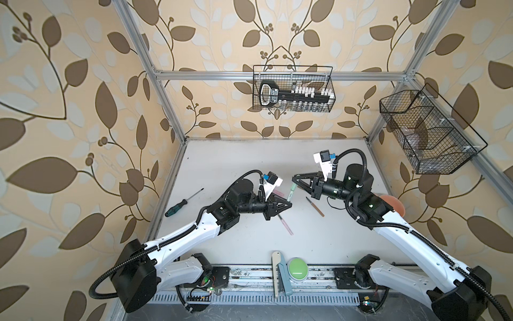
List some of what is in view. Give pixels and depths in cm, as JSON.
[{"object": "green push button", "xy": [298, 268], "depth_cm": 75.0}, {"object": "green handled screwdriver", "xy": [178, 207], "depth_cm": 92.0}, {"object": "grey bracket tool", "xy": [279, 265], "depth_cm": 75.0}]
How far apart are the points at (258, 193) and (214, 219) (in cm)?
16.0
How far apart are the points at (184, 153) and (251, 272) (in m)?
0.75
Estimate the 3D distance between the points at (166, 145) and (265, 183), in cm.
70.8
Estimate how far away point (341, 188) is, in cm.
59.0
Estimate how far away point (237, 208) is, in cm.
58.6
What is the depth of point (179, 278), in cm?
55.1
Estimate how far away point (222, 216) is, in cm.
56.5
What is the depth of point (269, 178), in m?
0.63
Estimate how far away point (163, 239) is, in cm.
46.3
